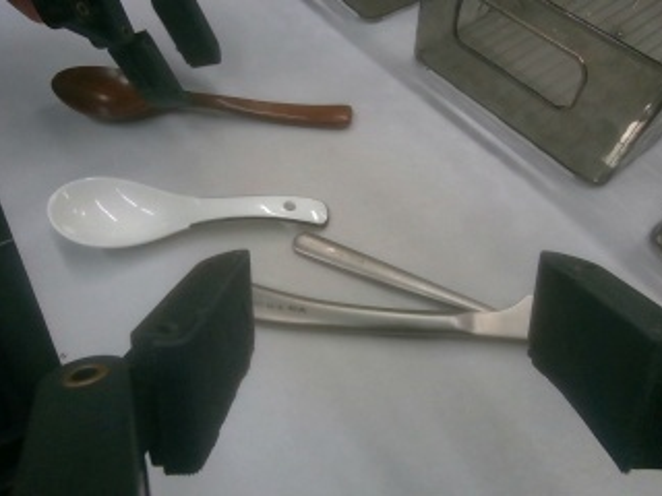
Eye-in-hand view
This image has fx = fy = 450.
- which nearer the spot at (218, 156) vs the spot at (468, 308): spot at (468, 308)
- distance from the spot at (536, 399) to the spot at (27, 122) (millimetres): 325
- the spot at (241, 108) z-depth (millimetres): 274
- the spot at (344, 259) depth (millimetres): 222
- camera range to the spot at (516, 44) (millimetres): 230
